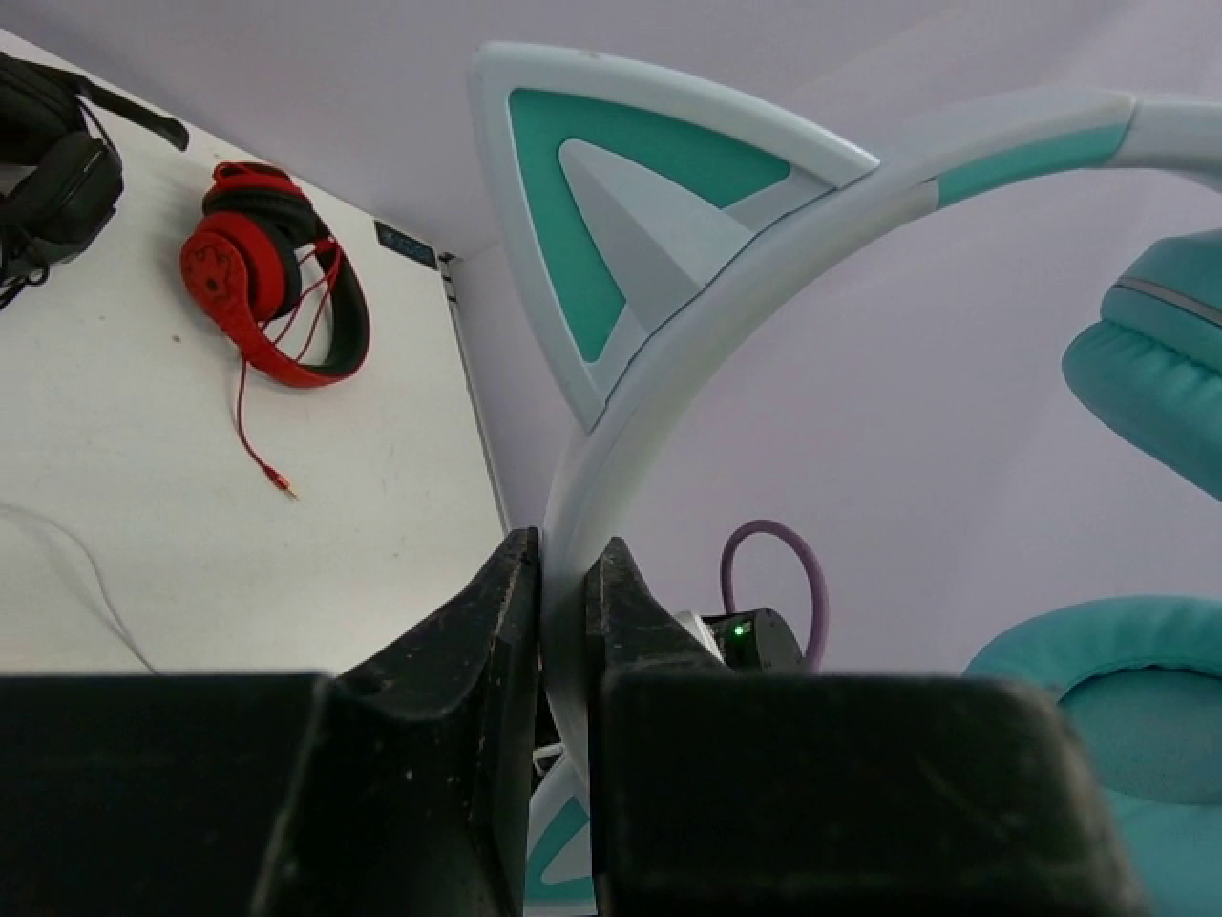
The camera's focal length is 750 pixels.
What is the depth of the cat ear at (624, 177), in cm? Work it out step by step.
Actual span ≈ 4.1 cm
Endpoints: (504, 45), (715, 276)
Span in the image = √((715 - 504)² + (276 - 45)²) = 313 px
Depth = focal length × actual span / span in the image = 750 × 4.1 / 313 = 9.8 cm
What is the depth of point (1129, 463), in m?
0.676
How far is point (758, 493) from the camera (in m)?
0.835
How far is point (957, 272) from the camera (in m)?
0.750
